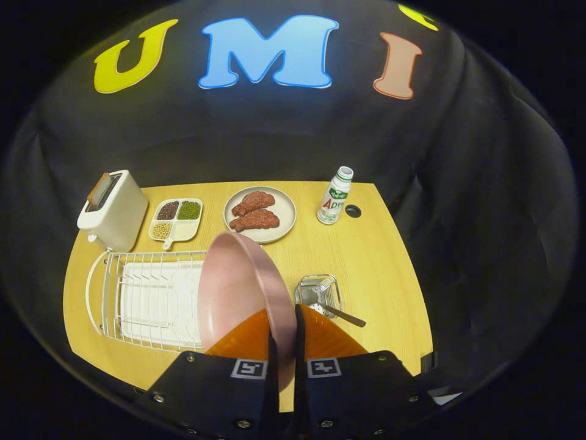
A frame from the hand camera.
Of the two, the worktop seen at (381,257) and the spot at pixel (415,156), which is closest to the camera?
Pretty sure it's the worktop seen at (381,257).
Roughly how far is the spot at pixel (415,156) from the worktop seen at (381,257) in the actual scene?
Close to 49.8 cm.
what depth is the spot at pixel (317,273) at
The depth is 45.8 cm.
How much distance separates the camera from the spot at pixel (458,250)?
Depth: 57.2 cm.
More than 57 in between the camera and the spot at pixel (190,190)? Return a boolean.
False
